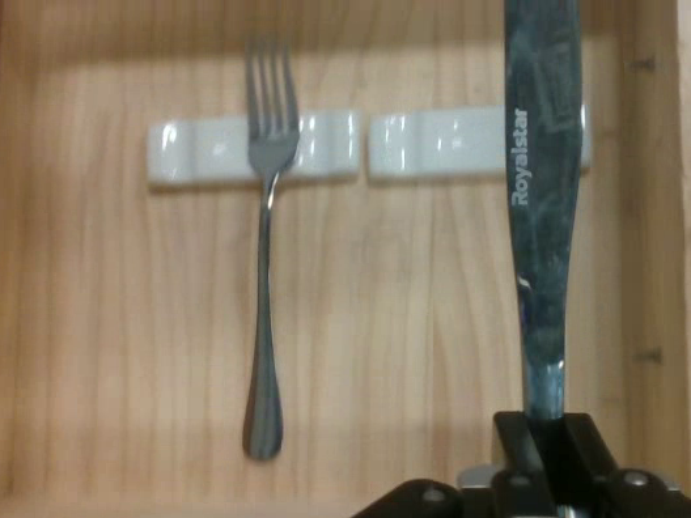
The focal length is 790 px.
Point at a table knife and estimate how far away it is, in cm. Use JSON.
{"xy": [541, 196], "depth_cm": 17.7}
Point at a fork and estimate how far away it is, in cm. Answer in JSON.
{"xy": [263, 406], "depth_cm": 41.3}
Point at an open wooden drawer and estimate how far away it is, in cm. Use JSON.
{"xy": [675, 262], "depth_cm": 32.9}
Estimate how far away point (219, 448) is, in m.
0.41
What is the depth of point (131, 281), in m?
0.43
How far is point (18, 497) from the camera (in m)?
0.42
